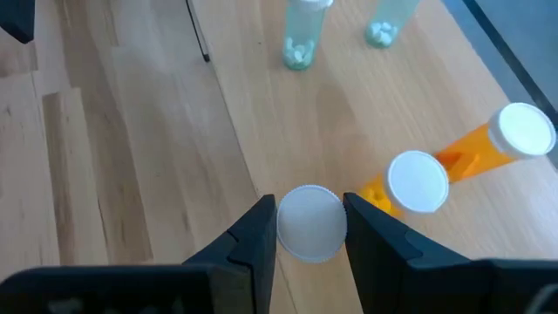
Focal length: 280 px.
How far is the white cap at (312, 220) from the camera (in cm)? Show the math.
Actual span ≈ 2.6 cm
Endpoints: (312, 185), (312, 262)
Apparent span = 262 - 185 = 77 px
Depth = focal length * actual span / apparent span = 280 * 2.6 / 77 = 9.5 cm
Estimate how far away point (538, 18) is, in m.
1.608
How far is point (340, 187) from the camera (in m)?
0.178
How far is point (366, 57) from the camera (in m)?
0.216
